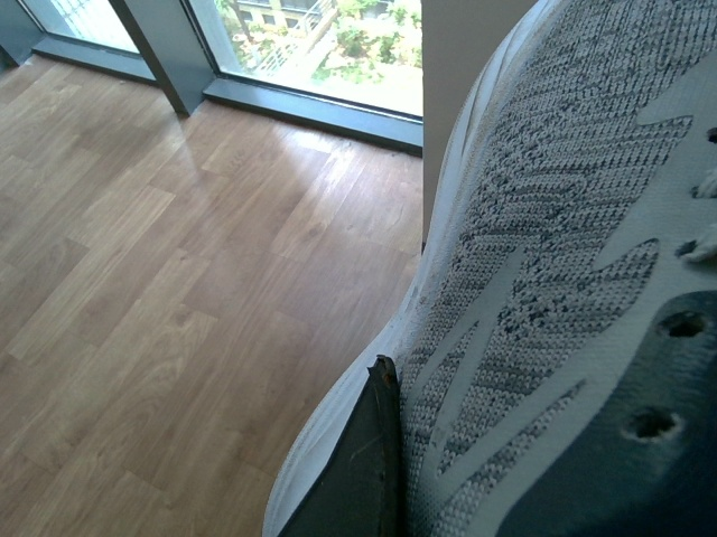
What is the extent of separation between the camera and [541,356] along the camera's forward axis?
0.068 metres

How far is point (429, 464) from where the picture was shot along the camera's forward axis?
0.074m

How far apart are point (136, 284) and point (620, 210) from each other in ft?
3.666

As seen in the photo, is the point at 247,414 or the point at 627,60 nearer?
the point at 627,60

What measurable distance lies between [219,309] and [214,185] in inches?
15.09

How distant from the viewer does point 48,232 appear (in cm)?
117.1

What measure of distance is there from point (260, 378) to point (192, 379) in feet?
0.467

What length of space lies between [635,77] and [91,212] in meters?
1.349

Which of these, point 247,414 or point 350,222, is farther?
point 350,222

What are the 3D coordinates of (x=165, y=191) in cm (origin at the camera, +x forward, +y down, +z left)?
(119.2, -22.1, 51.6)

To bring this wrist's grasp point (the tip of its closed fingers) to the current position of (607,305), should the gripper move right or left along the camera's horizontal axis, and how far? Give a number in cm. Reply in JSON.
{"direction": "right", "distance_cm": 2.7}

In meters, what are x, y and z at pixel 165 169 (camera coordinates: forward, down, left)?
(1.238, -0.292, 0.537)

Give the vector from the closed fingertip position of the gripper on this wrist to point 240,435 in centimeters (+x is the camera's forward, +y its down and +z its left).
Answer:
(72.1, 27.7, 22.6)

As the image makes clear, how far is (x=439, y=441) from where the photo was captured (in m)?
0.073

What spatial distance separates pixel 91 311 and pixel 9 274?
0.289 m

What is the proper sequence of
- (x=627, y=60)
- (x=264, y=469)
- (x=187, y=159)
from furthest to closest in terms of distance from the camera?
(x=187, y=159)
(x=264, y=469)
(x=627, y=60)

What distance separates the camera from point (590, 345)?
0.062 metres

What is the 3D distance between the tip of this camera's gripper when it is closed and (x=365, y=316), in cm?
81.4

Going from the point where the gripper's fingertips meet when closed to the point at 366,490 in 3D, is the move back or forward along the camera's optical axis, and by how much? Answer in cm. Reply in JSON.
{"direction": "back", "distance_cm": 4.0}

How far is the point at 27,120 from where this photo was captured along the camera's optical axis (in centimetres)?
146.3

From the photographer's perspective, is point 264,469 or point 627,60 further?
point 264,469

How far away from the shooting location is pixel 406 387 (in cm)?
8.8

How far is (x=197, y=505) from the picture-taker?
2.529 ft

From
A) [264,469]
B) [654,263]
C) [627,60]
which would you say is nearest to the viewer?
[654,263]

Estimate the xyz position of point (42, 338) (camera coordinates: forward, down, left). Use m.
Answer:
(0.998, 0.145, 0.713)

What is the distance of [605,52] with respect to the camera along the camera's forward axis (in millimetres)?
97

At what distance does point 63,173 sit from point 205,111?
449mm
